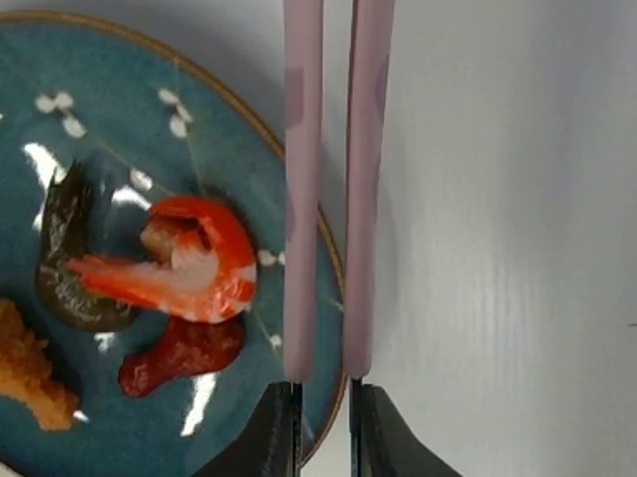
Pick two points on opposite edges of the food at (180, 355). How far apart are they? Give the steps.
Actual span ≈ 2.4 cm
Endpoints: (169, 320), (188, 377)
Span in the image = √((188 − 169)² + (377 − 320)²) = 60 px
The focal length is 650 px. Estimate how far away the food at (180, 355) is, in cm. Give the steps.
Distance from the camera = focal length × actual span ÷ span in the image = 650 × 2.4 ÷ 60 = 26.0 cm
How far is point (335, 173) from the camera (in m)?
0.241
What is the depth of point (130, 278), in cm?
24.3
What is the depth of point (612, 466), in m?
0.267
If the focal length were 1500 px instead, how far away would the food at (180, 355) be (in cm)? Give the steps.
Distance from the camera = focal length × actual span ÷ span in the image = 1500 × 2.4 ÷ 60 = 60.0 cm
